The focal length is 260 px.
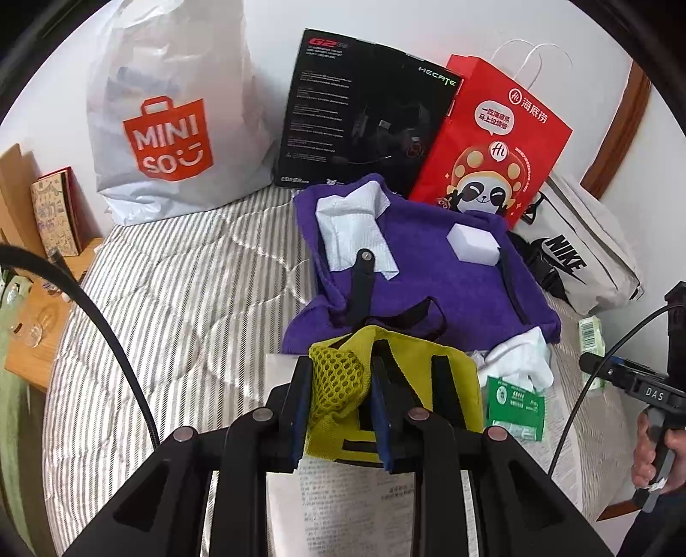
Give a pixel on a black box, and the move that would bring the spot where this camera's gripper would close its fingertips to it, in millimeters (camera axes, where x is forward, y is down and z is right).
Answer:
(365, 116), offset (148, -266, 34)

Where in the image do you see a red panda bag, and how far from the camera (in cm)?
(493, 146), 30.0 cm

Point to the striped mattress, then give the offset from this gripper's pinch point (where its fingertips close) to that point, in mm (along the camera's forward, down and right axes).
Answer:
[172, 300], offset (85, -31, -159)

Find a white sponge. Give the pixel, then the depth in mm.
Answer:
(476, 247), 327 mm

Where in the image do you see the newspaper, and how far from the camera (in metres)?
(343,506), 0.145 metres

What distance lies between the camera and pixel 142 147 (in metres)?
0.174

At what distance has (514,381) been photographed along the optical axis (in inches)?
8.63

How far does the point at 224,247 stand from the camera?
26.7 centimetres

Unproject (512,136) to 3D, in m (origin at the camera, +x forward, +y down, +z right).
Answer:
(0.282, -0.246, 0.267)

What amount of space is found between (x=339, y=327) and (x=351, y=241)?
11.4 centimetres

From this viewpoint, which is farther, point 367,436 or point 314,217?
point 314,217

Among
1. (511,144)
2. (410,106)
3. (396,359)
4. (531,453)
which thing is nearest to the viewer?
(396,359)

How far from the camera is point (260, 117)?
0.257m

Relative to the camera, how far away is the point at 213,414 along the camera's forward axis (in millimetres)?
168

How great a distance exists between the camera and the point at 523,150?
0.295 m

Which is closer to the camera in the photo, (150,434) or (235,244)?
(150,434)

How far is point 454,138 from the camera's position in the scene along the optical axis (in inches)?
11.74

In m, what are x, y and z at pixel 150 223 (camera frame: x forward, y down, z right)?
(0.263, -0.094, -0.241)

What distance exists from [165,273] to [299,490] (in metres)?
0.235

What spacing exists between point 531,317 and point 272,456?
15.06 inches

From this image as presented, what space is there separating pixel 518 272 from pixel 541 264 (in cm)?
10.5

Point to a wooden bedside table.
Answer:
(39,300)

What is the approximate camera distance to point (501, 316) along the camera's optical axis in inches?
11.69
